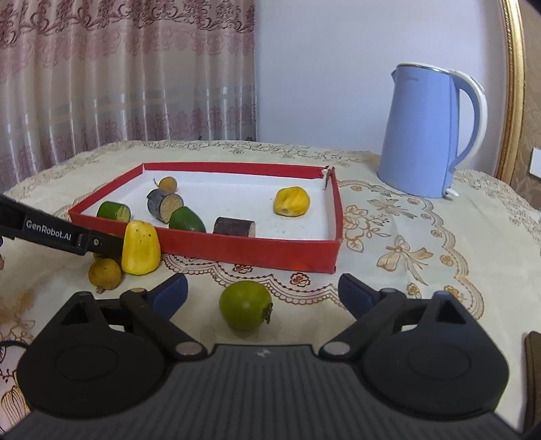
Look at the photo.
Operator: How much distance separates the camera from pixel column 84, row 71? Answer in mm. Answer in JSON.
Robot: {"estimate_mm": 712}
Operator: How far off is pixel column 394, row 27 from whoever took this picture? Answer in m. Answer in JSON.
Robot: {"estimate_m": 0.768}
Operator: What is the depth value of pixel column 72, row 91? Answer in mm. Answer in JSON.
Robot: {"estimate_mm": 663}
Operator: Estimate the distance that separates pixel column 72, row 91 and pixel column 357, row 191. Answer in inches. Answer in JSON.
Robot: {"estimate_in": 39.9}
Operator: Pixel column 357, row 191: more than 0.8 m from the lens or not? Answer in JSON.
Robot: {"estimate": false}
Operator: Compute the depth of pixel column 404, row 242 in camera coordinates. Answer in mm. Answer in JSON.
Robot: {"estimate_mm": 250}
